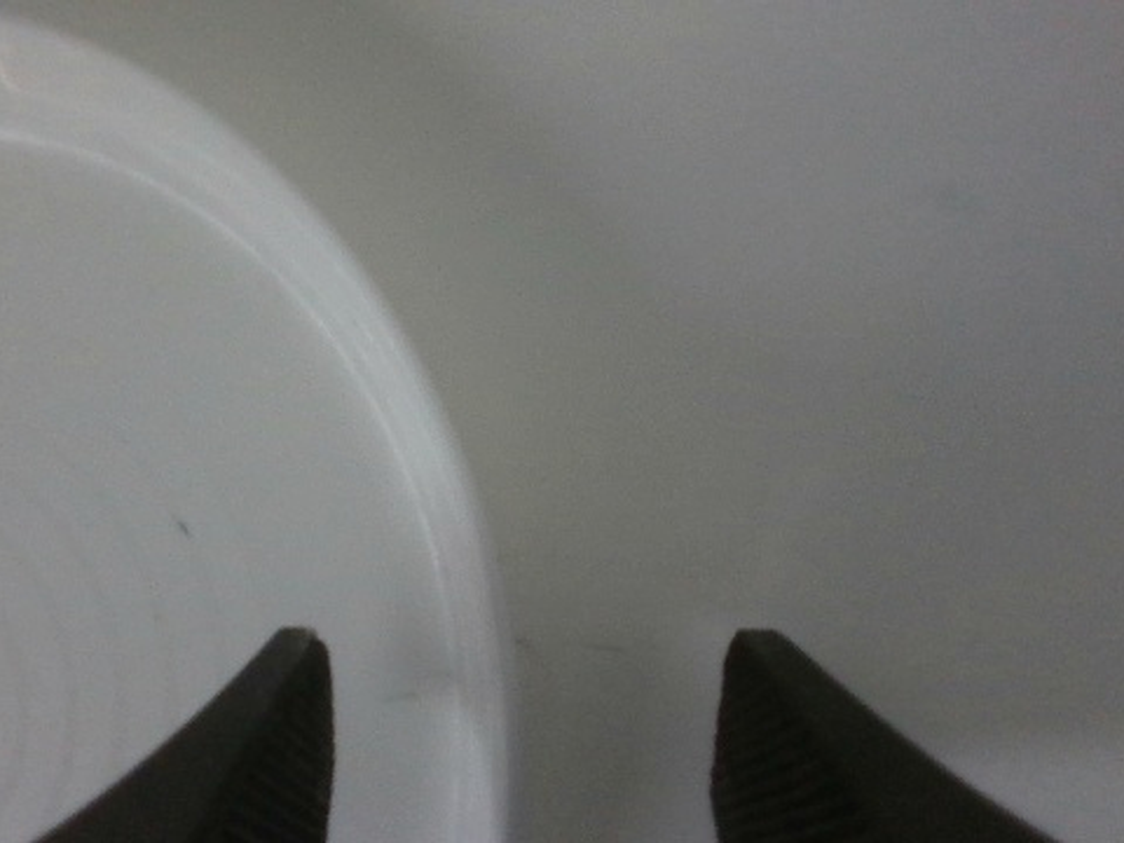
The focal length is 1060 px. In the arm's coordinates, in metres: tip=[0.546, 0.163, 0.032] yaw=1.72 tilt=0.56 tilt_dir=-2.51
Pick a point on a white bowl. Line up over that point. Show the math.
White bowl: pixel (48, 469)
Going straight down, the gripper lands at: (556, 689)
Offset right in the image ≈ -0.073 m
Offset up in the image ≈ 0.029 m
Image right, in the arm's axes = (cos(yaw), sin(yaw)) = (cos(1.72), sin(1.72)) = (-0.149, 0.989)
Image up, in the arm's axes = (-sin(yaw), cos(yaw)) = (-0.989, -0.149)
Move = offset right × image right + offset up × image up = -0.073 × (-0.149, 0.989) + 0.029 × (-0.989, -0.149) = (-0.018, -0.077) m
Target = tip + move = (0.546, 0.163) + (-0.018, -0.077) = (0.528, 0.086) m
Distance to move = √((-0.018)² + (-0.077)²) = 0.079 m
Lined up already (within 0.02 m)? 0.079 ≥ 0.02, so no
